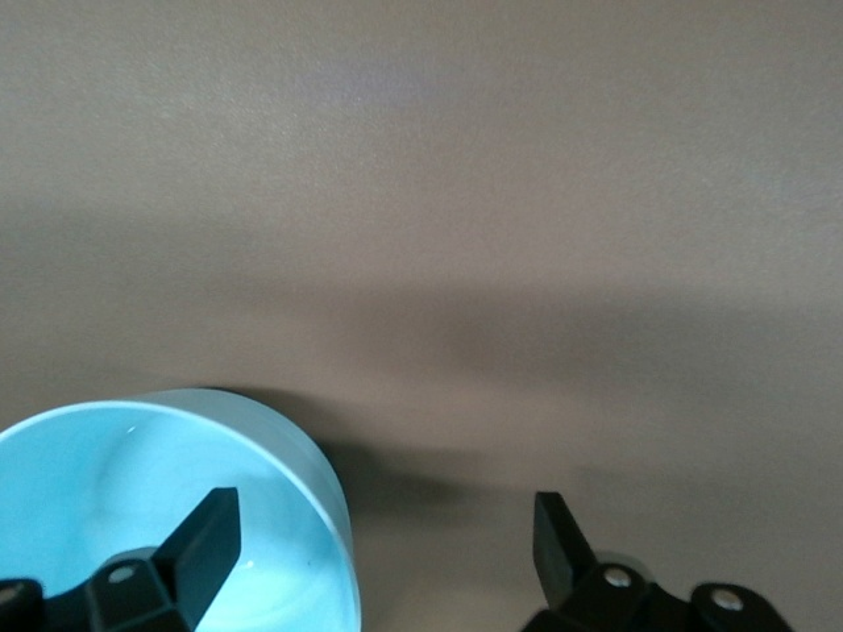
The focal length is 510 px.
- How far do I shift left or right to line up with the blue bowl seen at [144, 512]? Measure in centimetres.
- left 8.8 cm
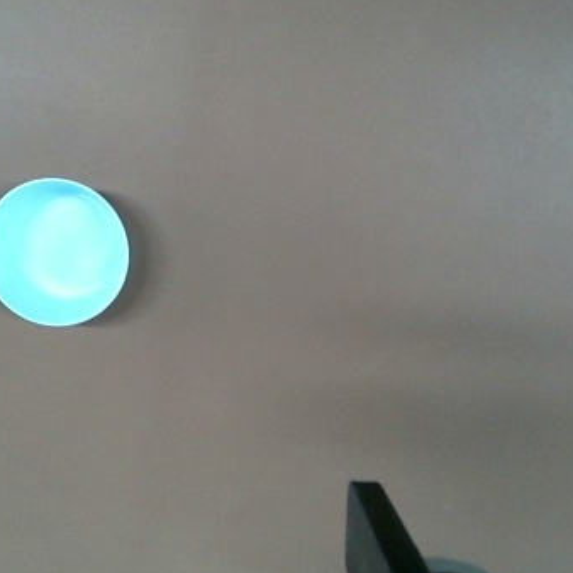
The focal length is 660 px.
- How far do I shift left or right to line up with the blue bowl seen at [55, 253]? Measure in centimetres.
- left 11.3 cm
